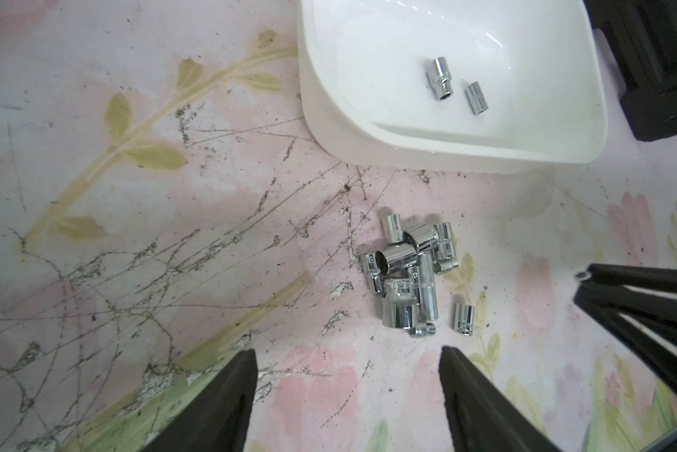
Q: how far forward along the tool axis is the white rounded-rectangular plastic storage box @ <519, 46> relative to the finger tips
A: 227 mm
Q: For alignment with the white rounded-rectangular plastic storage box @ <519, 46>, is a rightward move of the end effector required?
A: Yes
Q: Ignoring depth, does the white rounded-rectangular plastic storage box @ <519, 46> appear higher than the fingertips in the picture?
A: Yes
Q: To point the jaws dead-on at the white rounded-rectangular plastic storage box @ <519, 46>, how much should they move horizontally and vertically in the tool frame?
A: Right 166 mm, then up 119 mm
